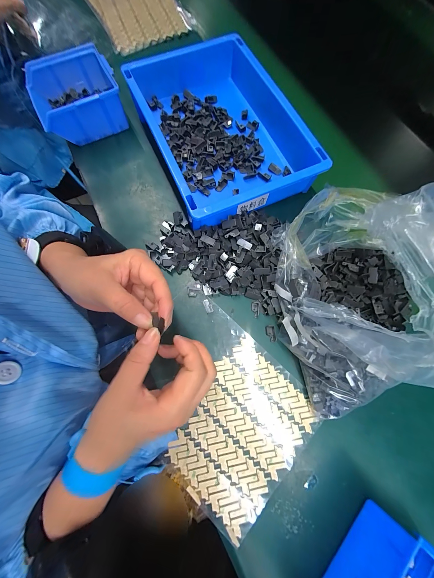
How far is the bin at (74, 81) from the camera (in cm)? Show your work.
Endpoints: (60, 52), (90, 143)
True span ≈ 16.2 cm
Span in pixels = √((90 − 60)² + (143 − 52)²) = 96 px
Focal length ≈ 210 px
Depth = focal length × true span / span in pixels = 210 × 16.2 / 96 = 35.4 cm
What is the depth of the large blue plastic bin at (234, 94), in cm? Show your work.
Endpoints: (191, 45), (266, 206)
True span ≈ 28.5 cm
Span in pixels = √((266 − 191)² + (206 − 45)²) = 178 px
Depth = focal length × true span / span in pixels = 210 × 28.5 / 178 = 33.6 cm
